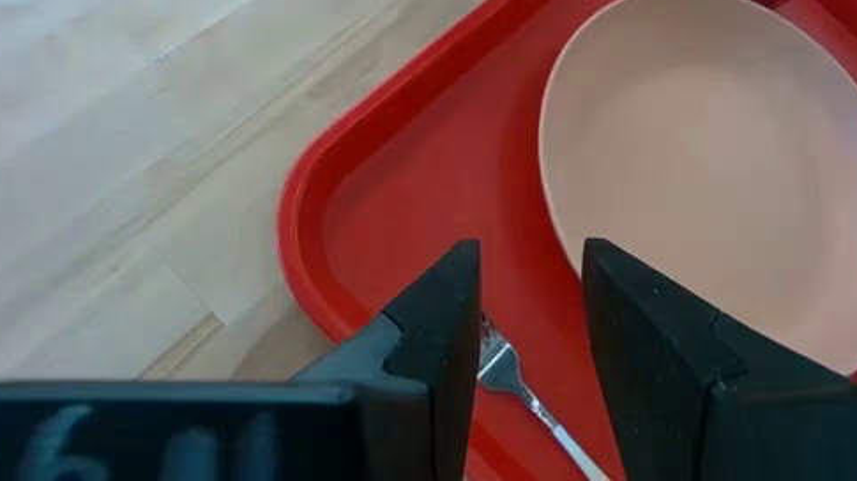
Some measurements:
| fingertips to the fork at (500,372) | 20.7 centimeters |
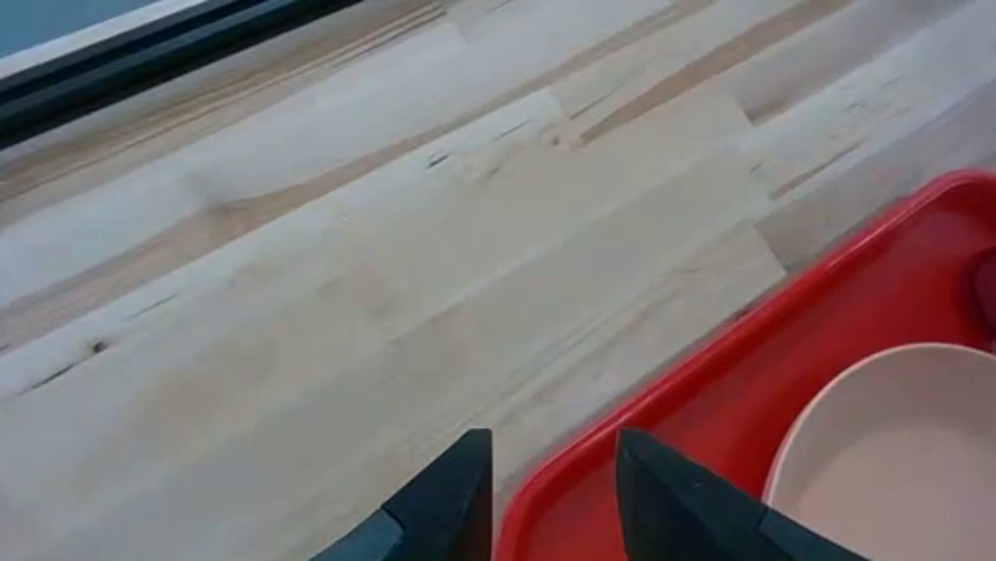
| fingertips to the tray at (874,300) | 37.3 centimeters |
